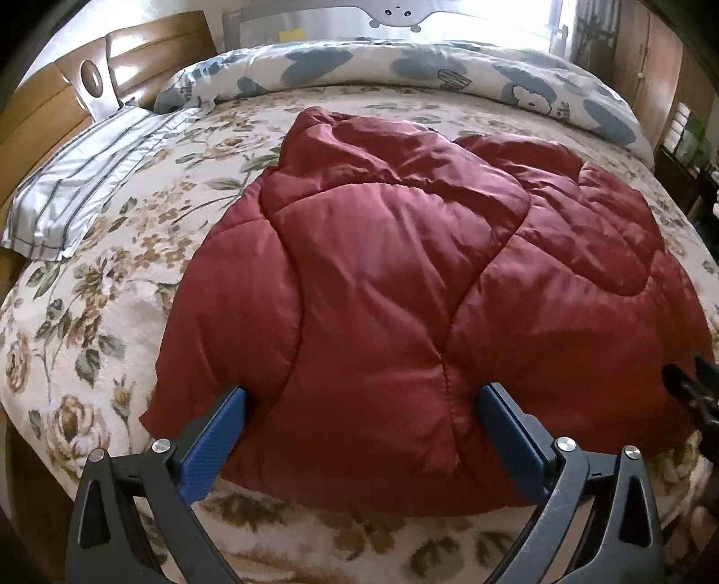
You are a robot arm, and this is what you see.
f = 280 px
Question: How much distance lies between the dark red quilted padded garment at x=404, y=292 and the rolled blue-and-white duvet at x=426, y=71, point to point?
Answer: around 94.9 cm

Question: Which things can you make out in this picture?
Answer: A puffy red quilted item, a floral bed cover, a blue-and-white duvet, a striped cloth, a brown headboard-like panel and gripper fingers.

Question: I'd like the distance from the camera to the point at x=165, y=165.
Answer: around 48.2 cm

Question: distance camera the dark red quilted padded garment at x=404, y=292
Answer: around 12.3 cm

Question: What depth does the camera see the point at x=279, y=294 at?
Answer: around 12.6 cm

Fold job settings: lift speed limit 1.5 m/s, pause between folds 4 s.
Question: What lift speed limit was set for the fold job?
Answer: 1.5 m/s

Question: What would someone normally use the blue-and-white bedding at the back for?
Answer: It is normally used to keep a person warm while sleeping.

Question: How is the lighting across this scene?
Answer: Bright at the back, dimmer in front

